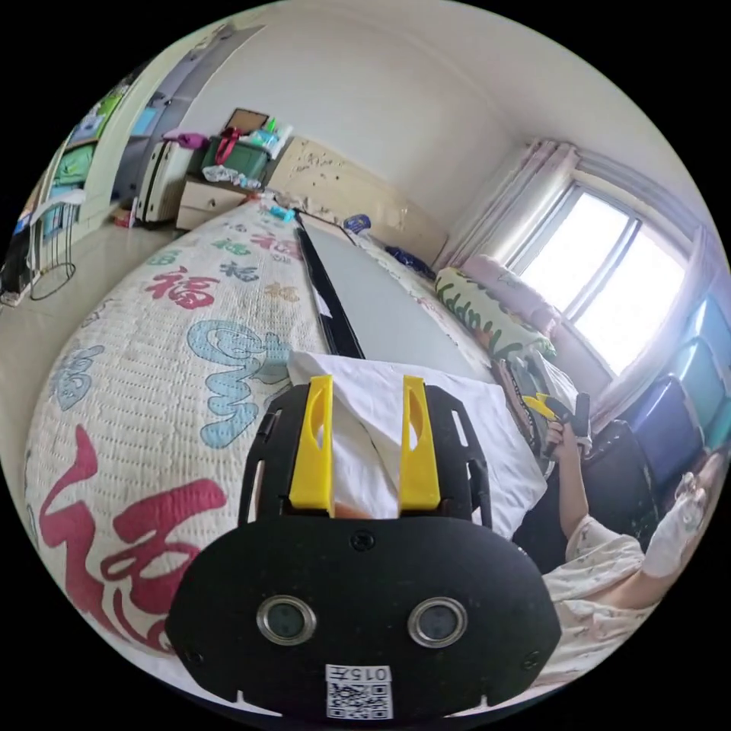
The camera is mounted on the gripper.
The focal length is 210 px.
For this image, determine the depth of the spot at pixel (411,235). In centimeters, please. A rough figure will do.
approx. 292 cm
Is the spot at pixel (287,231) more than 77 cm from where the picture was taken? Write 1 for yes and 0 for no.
1
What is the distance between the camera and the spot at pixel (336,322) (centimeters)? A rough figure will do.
approx. 53 cm
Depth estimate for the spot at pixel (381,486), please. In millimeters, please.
approx. 277 mm
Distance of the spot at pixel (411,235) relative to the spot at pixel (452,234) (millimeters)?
approx. 732 mm
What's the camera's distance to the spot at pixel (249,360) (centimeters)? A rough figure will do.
approx. 32 cm
